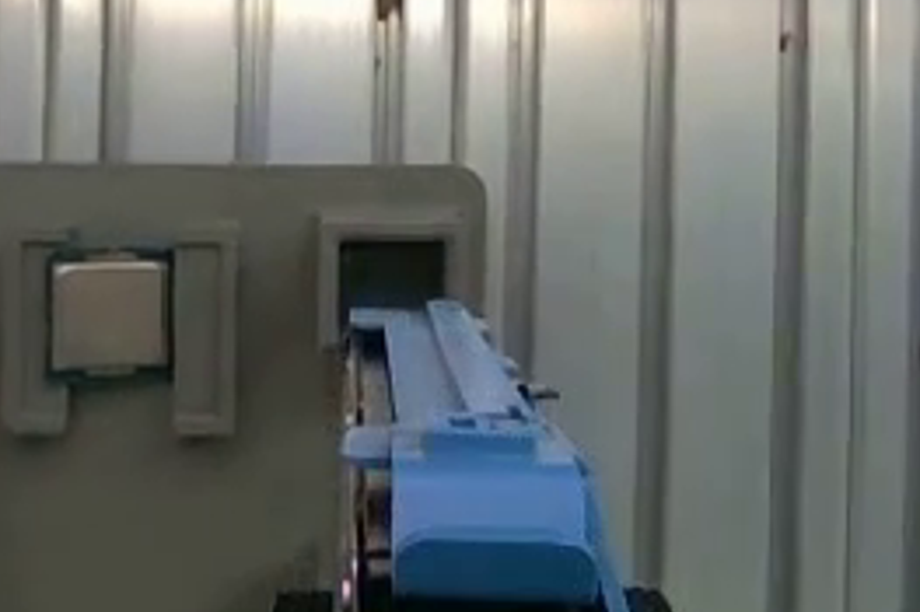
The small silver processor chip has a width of 1.3 inches.
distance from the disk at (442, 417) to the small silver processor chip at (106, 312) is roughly 9.9 inches
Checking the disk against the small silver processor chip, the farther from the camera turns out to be the small silver processor chip.
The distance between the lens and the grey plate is 15.6 inches.
